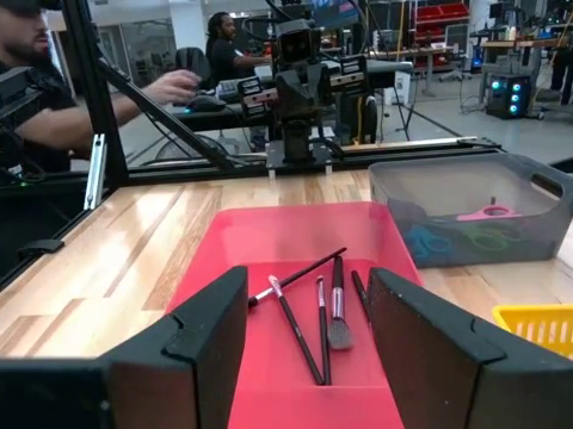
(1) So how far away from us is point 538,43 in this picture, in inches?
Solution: 174.9 inches
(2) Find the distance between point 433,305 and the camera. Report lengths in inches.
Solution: 3.1 inches
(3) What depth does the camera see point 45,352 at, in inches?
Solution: 13.3 inches
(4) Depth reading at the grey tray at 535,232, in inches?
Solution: 15.9 inches
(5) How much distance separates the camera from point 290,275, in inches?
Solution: 16.1 inches
